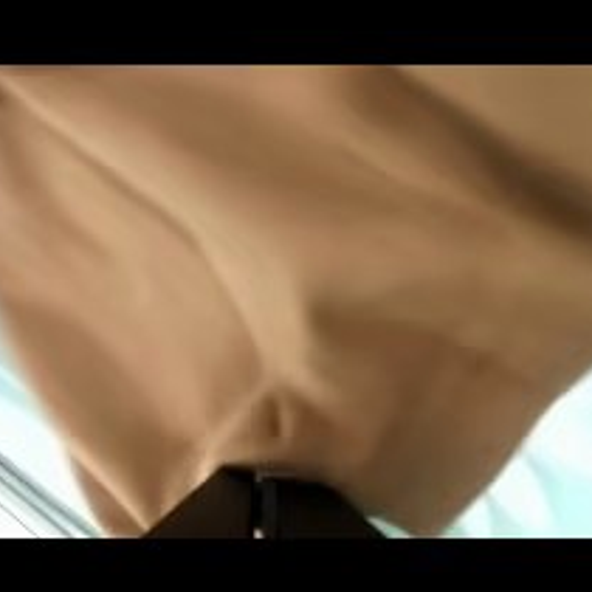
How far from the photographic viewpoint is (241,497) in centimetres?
14.8

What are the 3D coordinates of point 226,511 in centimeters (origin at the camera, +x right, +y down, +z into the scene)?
(-1.5, 4.8, 13.9)

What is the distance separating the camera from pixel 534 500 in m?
0.170

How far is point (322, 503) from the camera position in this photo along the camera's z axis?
14.5 cm

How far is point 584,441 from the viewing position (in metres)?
0.155

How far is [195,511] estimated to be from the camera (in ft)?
0.453

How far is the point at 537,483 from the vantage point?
0.549ft

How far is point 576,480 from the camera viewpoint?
160 mm

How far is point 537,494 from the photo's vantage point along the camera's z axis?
0.168 metres

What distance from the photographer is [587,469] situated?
0.157m
